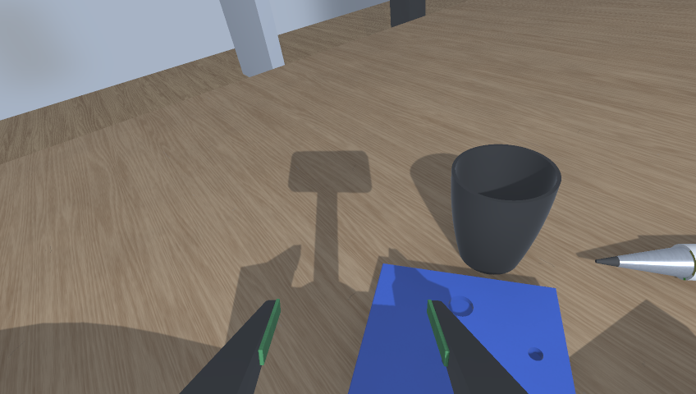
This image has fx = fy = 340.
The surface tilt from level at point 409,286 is 0 degrees.
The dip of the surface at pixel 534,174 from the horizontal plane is 87 degrees.
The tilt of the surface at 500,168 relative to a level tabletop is 86 degrees.
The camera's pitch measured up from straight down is 51 degrees.
